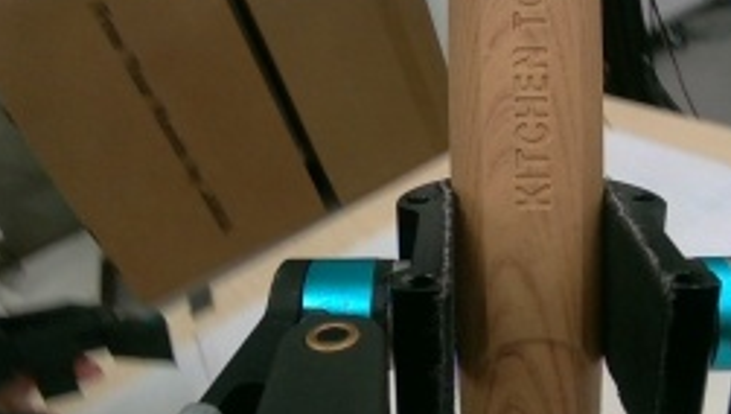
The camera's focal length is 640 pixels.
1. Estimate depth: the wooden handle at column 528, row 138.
Approximately 3 in
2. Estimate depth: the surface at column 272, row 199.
Approximately 84 in
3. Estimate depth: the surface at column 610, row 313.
Approximately 3 in
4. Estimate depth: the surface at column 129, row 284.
Approximately 83 in
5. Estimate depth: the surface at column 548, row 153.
Approximately 3 in
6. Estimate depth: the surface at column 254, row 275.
Approximately 23 in
